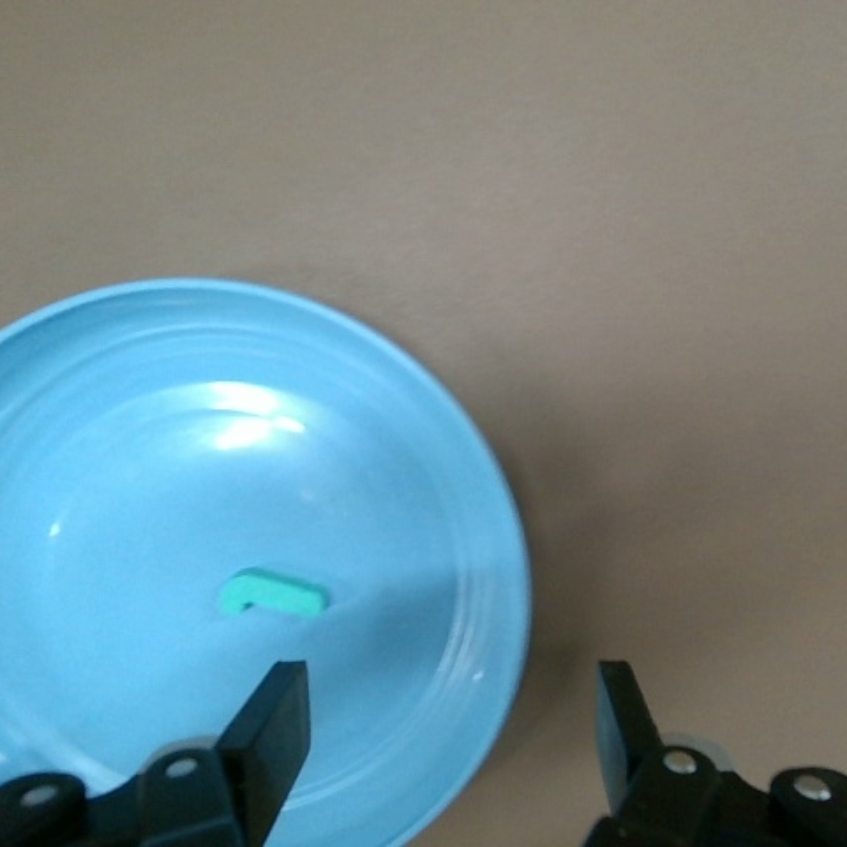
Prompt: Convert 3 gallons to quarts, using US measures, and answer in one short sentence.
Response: 3 US gallons is 12 quarts.

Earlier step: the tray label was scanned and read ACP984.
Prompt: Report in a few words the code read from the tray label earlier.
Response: Tray label code ACP984

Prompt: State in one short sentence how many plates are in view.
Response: There is one plate in view.

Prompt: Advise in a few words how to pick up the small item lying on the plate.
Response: Pinch it gently across its narrow sides.

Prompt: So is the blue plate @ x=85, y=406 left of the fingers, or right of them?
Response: Left

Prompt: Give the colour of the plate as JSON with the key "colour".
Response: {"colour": "blue"}

